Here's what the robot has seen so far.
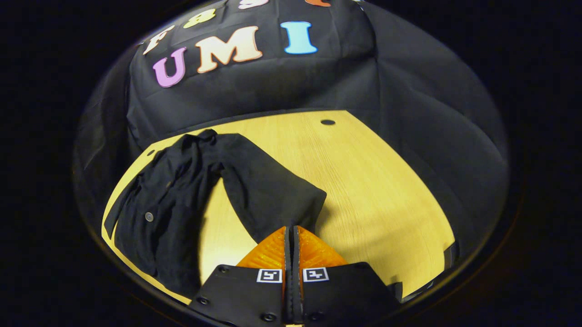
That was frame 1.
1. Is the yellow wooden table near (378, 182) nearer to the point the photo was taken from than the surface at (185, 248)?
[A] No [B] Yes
[A]
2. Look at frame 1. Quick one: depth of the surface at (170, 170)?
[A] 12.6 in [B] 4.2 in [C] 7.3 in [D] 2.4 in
[A]
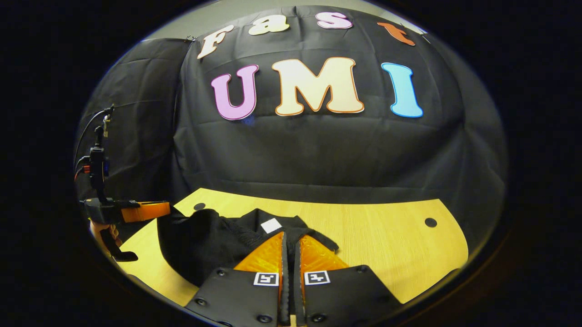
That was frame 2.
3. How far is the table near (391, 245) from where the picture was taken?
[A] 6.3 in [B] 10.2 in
[B]
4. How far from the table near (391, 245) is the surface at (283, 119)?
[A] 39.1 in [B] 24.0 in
[B]
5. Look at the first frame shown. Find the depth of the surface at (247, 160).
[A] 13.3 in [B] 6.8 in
[A]
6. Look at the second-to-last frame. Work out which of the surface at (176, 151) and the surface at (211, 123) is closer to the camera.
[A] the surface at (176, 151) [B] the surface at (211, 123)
[A]
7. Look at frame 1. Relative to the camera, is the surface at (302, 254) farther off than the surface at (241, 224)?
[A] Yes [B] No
[B]
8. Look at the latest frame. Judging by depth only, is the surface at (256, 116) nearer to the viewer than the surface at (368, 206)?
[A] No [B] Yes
[A]
